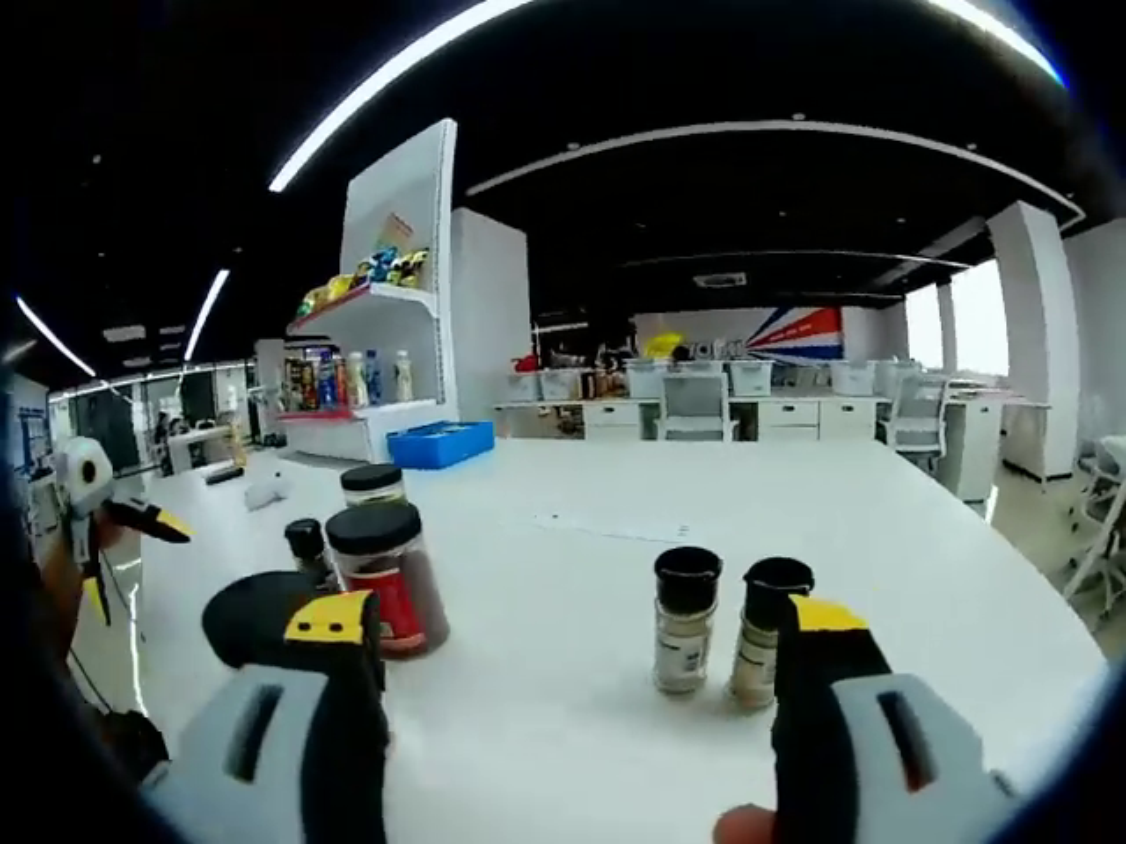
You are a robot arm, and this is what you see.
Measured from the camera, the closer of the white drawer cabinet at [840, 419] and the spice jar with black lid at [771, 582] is the spice jar with black lid.
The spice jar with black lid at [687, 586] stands 10.8 centimeters high.
